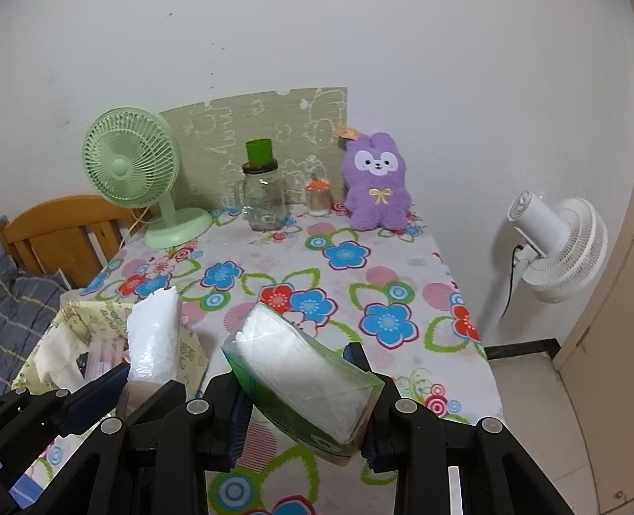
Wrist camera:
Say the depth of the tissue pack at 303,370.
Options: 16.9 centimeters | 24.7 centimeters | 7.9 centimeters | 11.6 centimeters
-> 7.9 centimeters
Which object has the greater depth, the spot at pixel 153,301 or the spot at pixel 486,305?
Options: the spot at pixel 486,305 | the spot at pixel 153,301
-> the spot at pixel 486,305
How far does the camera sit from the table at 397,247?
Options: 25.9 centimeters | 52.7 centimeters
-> 52.7 centimeters
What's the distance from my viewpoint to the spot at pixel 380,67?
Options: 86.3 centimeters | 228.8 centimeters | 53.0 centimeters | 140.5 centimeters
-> 53.0 centimeters
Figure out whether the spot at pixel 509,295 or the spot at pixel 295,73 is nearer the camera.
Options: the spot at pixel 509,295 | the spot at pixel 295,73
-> the spot at pixel 295,73
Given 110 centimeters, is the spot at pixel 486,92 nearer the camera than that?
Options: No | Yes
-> Yes
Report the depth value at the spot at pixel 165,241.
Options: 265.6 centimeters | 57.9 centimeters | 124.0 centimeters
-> 57.9 centimeters
